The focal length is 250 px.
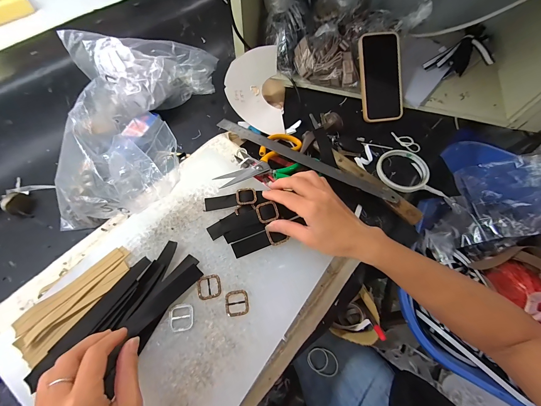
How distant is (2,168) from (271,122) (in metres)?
0.466

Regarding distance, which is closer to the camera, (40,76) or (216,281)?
(216,281)

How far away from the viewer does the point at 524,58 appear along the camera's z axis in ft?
1.734

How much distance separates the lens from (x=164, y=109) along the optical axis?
496 millimetres

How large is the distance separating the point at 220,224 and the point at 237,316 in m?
0.117

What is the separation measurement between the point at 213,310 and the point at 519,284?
66.3cm

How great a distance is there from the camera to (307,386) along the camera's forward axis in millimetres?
428

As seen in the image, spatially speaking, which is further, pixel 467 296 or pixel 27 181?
pixel 27 181

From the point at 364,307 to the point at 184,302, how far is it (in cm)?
28.4

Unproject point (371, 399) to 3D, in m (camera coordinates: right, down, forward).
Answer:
(0.155, 0.302, 0.382)

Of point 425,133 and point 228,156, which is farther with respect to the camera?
point 425,133

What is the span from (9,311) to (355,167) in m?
0.519

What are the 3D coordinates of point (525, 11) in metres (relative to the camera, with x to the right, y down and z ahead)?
(0.499, -0.374, 0.486)

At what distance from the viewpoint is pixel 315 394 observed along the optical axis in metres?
0.414

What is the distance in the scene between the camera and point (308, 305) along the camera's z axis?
32.2 centimetres

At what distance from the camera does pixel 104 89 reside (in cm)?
41.9

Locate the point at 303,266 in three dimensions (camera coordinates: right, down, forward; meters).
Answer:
(0.043, 0.082, 0.321)

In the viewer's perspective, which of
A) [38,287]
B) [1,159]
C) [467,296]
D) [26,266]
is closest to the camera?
[467,296]

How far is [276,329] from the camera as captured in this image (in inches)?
11.68

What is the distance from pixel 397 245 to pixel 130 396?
30.6cm

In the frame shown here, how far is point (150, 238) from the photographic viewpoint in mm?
335

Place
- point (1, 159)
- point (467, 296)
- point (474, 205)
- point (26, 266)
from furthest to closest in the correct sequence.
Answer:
1. point (474, 205)
2. point (1, 159)
3. point (26, 266)
4. point (467, 296)

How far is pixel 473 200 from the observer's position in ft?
1.878
